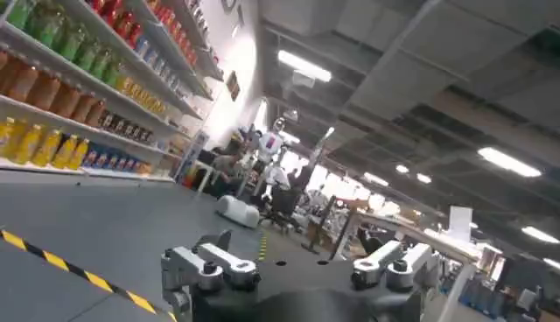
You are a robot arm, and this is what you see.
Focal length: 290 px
depth at the spot at (246,211)	3.63 metres
depth at the spot at (325,241)	5.07 metres
range to the spot at (220,168)	5.01 metres
est. distance the spot at (220,168) to the spot at (325,241)	2.24 metres
